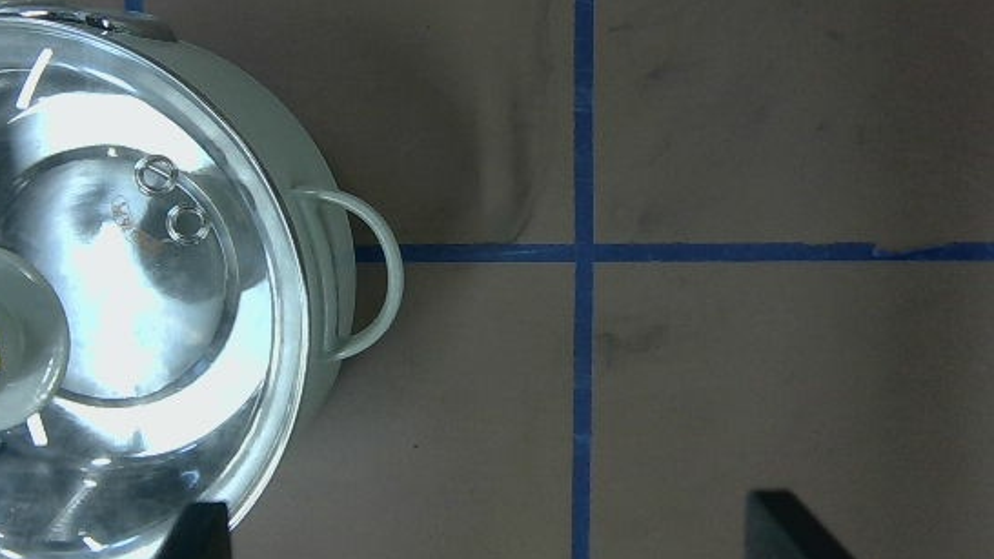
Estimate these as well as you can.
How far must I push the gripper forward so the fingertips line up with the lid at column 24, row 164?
About 230 millimetres.
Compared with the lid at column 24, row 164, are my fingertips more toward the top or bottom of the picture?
Bottom.
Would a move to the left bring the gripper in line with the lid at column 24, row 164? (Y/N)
Y.
